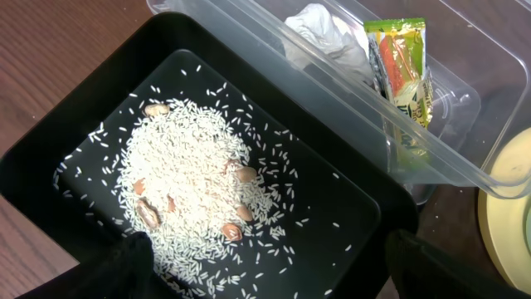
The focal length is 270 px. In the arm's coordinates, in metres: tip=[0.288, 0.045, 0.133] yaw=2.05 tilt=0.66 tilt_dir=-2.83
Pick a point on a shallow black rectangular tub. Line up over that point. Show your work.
Shallow black rectangular tub: pixel (360, 200)
Going straight down, the gripper lands at: (245, 221)
Error right in the image ≈ 0.104 m
Error up in the image ≈ 0.018 m
Image right, in the arm's axes = (cos(yaw), sin(yaw)) = (cos(2.05), sin(2.05)) = (-0.461, 0.887)
Image up, in the arm's axes = (-sin(yaw), cos(yaw)) = (-0.887, -0.461)
Move = error right · image right + error up · image up = 0.104 · (-0.461, 0.887) + 0.018 · (-0.887, -0.461) = (-0.064, 0.084) m
New position = tip + move = (0.288, 0.045) + (-0.064, 0.084) = (0.224, 0.129) m
Length of the move = √((-0.064)² + 0.084²) = 0.106 m
Lined up to begin with (within 0.02 m)? 0.106 ≥ 0.02, so no
